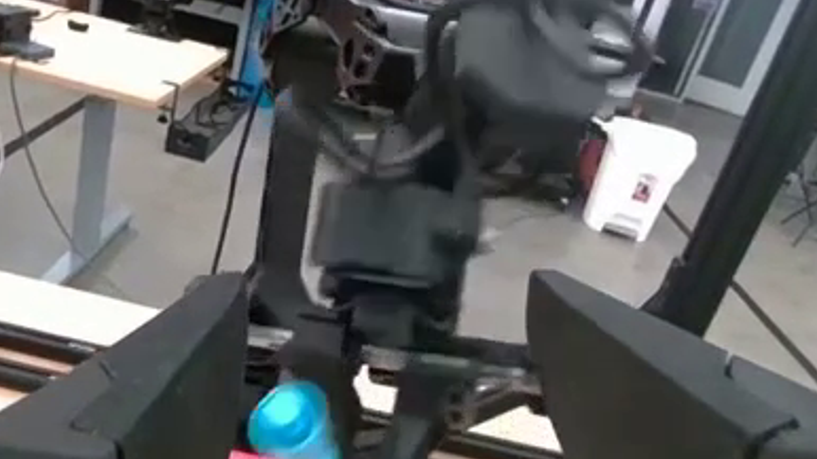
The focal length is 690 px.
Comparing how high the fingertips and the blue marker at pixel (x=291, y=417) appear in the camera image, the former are higher.
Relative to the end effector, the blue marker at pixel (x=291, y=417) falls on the left.
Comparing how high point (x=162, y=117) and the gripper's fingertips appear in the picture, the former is higher.
